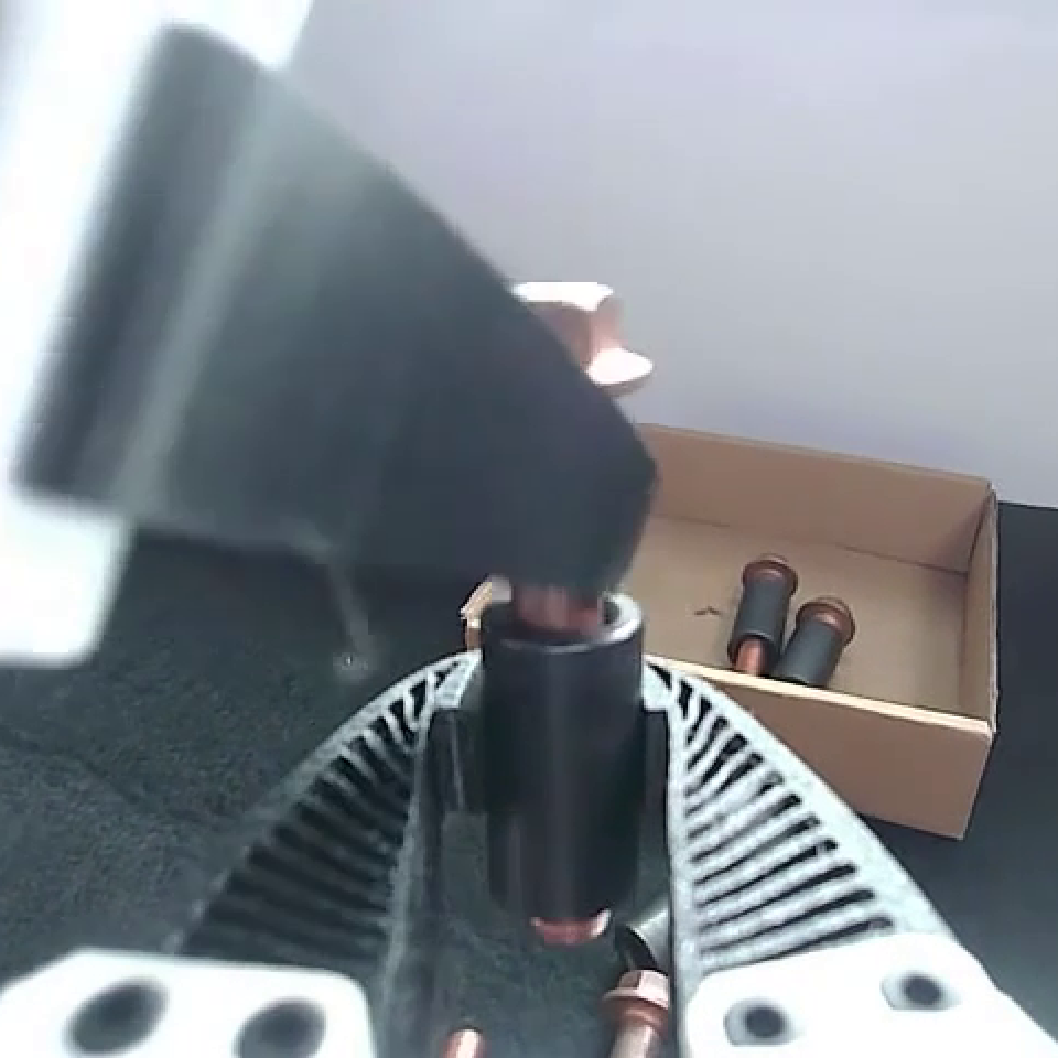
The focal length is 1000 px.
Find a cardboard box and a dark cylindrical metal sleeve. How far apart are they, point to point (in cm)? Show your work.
Cardboard box: at (889, 538), depth ≈ 40.5 cm
Dark cylindrical metal sleeve: at (560, 704), depth ≈ 11.4 cm
Offset across the image ≈ 12.5 cm
Depth offset = 40.5 - 11.4 = 29.1 cm
Total distance = sqrt(offset across the image^2 + depth offset^2) = sqrt(12.5^2 + 29.1^2) = 31.7 cm
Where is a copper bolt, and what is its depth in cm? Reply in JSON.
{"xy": [638, 1003], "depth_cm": 23.3}
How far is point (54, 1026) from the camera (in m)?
0.070
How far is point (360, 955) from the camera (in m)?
0.085
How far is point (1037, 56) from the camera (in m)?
0.379
